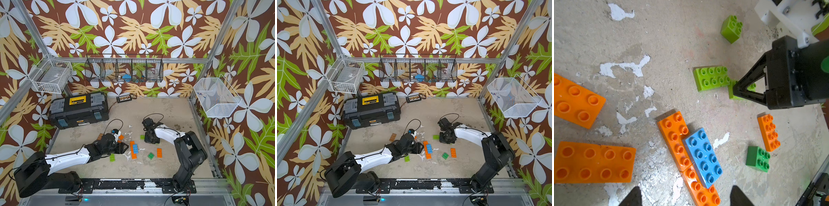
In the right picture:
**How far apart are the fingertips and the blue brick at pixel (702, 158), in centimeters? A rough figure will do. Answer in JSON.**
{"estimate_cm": 9}

